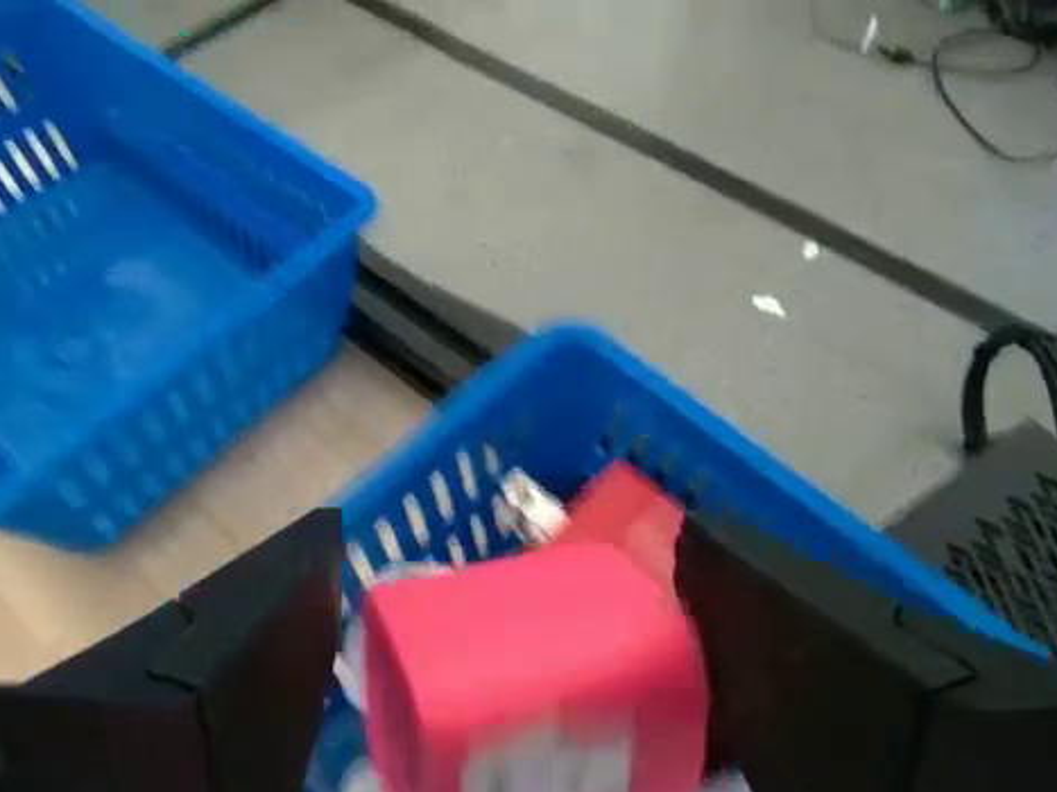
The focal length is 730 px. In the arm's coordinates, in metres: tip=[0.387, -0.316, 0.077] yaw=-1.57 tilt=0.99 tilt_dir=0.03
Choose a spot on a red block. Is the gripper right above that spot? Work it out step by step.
Red block: at (535, 646)
Going straight down, the gripper lands at: (505, 539)
Error right in the picture ~ 0.003 m
Error up in the picture ~ -0.018 m
Picture right, in the arm's axes = (cos(yaw), sin(yaw)) = (cos(-1.57), sin(-1.57)) = (0.001, -1.000)
Picture up, in the arm's axes = (-sin(yaw), cos(yaw)) = (1.000, 0.001)
Move = error right * picture right + error up * picture up = 0.003 * (0.001, -1.000) + (-0.018) * (1.000, 0.001) = (-0.018, -0.003) m
New position = tip + move = (0.387, -0.316) + (-0.018, -0.003) = (0.369, -0.319) m
Length of the move = sqrt((-0.018)**2 + (-0.003)**2) = 0.018 m
Lined up (within 0.02 m)? 0.018 < 0.02, so yes
